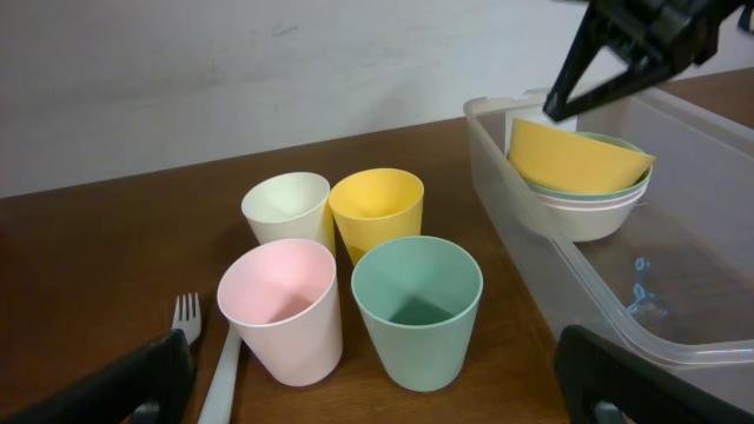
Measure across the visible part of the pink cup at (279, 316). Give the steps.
Physical span ≈ 9.8 cm
Edges: (272, 241), (286, 384)
Apparent span = √((286 - 272)² + (384 - 241)²) = 144 px
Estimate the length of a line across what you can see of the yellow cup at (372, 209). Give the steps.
Physical span ≈ 7.4 cm
Edges: (338, 225), (423, 187)
Apparent span = √((423 - 338)² + (225 - 187)²) = 93 px
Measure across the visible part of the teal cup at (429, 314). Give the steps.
Physical span ≈ 9.7 cm
Edges: (399, 238), (454, 377)
Apparent span = √((454 - 399)² + (377 - 238)²) = 149 px
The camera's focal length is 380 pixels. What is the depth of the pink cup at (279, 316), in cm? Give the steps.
Depth = focal length × physical span / apparent span = 380 × 9.8 / 144 = 25.9 cm
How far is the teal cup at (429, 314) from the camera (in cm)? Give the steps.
Depth = focal length × physical span / apparent span = 380 × 9.7 / 149 = 24.7 cm
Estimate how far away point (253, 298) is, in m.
0.268
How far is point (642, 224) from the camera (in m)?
0.361
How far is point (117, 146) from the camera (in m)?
0.571
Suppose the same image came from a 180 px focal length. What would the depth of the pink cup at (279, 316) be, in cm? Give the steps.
Depth = focal length × physical span / apparent span = 180 × 9.8 / 144 = 12.3 cm
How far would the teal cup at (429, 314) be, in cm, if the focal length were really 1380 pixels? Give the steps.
Depth = focal length × physical span / apparent span = 1380 × 9.7 / 149 = 89.8 cm
